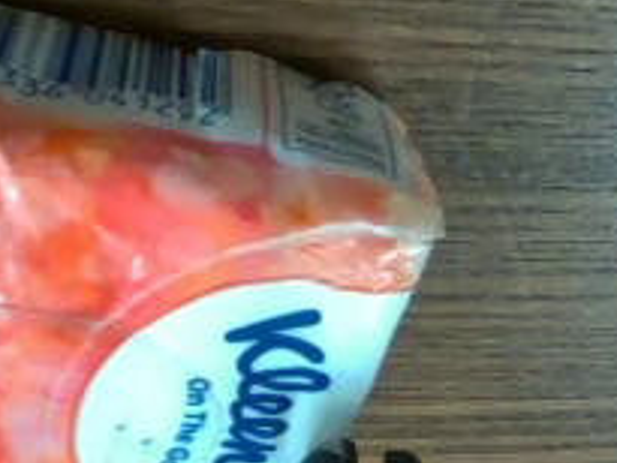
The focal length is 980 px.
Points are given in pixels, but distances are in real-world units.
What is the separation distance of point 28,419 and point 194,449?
0.015 meters

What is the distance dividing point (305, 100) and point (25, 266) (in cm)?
2.9

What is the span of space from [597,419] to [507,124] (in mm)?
53

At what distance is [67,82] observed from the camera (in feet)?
0.273

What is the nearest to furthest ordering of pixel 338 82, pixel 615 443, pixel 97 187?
pixel 97 187
pixel 338 82
pixel 615 443

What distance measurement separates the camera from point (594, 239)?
11.3cm

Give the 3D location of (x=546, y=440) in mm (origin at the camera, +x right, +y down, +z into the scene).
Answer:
(33, 29, 137)

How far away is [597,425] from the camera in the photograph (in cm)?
13.6

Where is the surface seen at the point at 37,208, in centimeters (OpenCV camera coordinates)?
(-2.1, -0.2, 7.7)

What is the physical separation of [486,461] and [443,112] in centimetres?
6.0

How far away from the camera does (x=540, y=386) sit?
130 mm

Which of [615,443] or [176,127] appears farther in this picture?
[615,443]

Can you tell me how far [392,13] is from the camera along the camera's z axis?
0.306ft

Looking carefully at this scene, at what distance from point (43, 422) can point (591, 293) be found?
0.066 metres

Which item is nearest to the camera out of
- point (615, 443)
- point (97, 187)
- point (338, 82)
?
point (97, 187)

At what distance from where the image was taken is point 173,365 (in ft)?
0.282

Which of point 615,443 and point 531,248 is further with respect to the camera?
point 615,443

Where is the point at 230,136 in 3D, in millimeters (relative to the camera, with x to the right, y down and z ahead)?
(-6, -8, 83)

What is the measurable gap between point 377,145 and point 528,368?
5.1 centimetres

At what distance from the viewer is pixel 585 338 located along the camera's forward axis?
0.124 m

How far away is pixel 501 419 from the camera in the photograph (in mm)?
134

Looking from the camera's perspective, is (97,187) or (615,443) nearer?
(97,187)

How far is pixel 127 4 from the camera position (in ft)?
0.300
